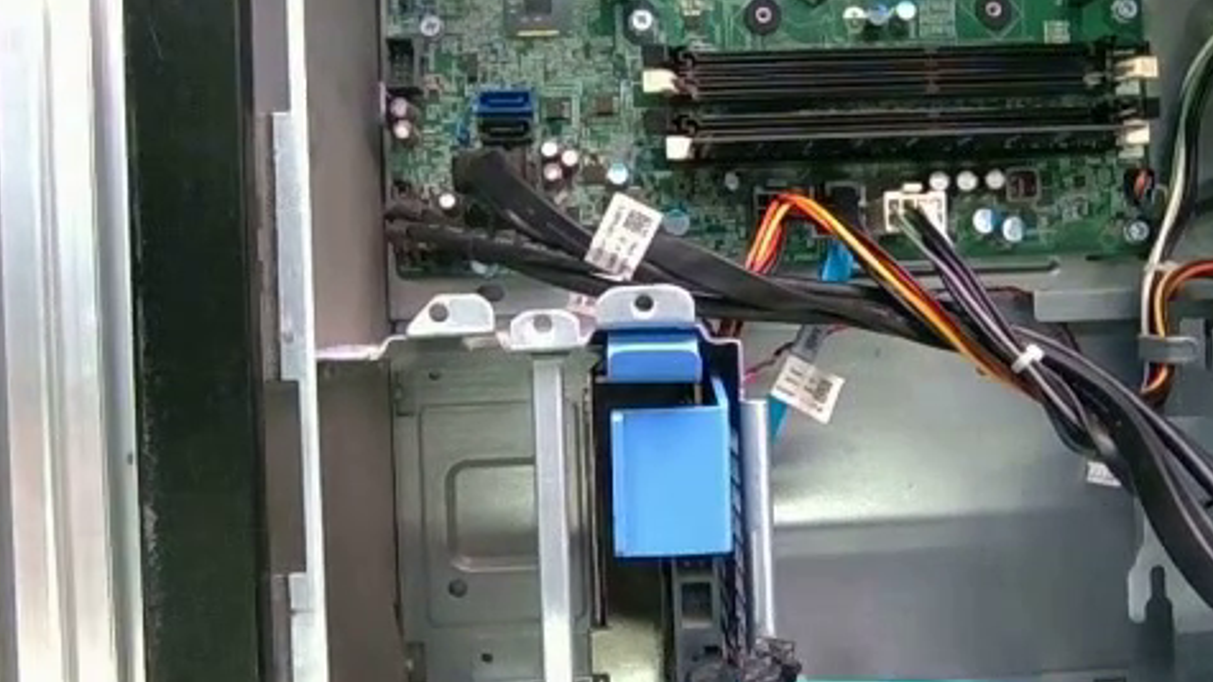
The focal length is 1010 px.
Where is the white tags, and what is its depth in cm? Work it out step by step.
Location: (624, 233)
Edges: (604, 271), (642, 201)
Span in pixels = √((642 − 604)² + (271 − 201)²) = 80 px
Real span ≈ 2.1 cm
Depth = focal length × real span ÷ span in pixels = 1010 × 2.1 ÷ 80 = 26.5 cm
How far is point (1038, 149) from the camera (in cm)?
32.1
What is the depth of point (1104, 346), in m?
0.334
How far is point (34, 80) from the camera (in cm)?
33.1
